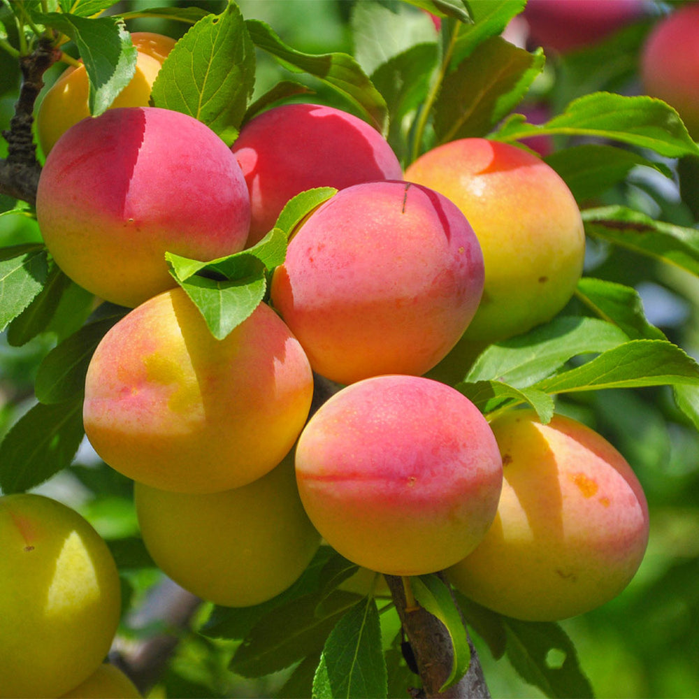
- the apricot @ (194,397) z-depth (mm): 242
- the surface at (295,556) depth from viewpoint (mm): 283
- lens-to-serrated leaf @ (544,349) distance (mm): 302
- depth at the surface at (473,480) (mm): 242
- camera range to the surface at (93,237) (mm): 254
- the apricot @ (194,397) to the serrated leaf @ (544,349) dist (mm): 99
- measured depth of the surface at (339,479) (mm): 242
